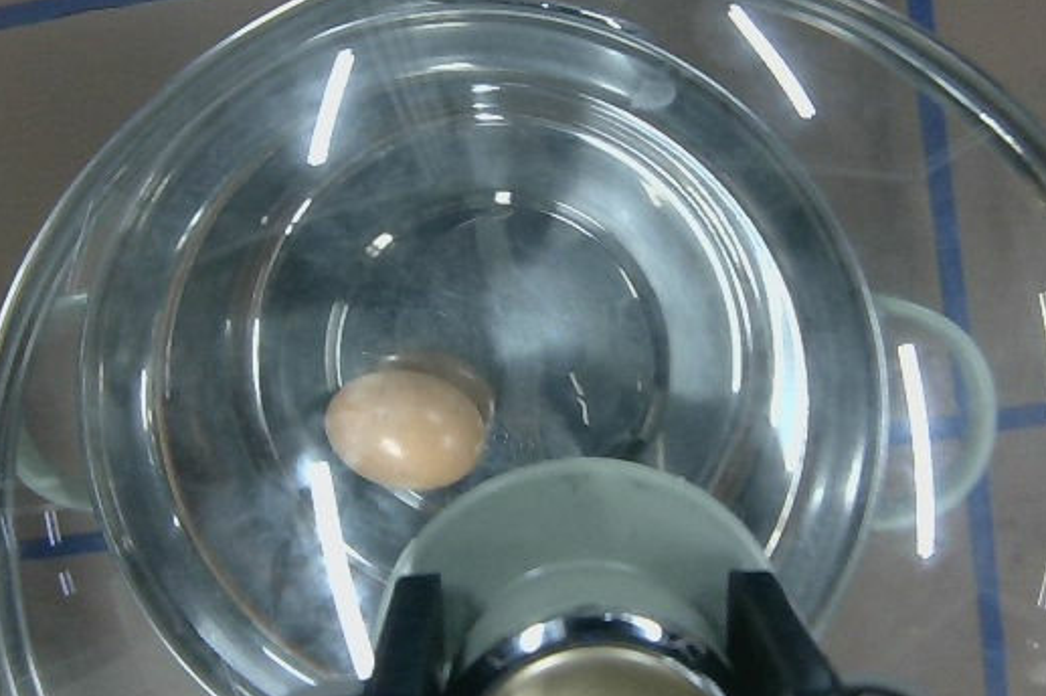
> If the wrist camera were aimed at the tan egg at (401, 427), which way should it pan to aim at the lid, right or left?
right
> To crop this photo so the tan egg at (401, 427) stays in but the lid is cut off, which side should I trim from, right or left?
right
